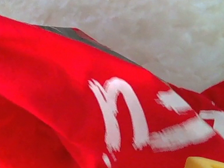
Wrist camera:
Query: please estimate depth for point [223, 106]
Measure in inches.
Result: 9.8 in.
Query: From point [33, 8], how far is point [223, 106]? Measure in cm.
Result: 44.1 cm.
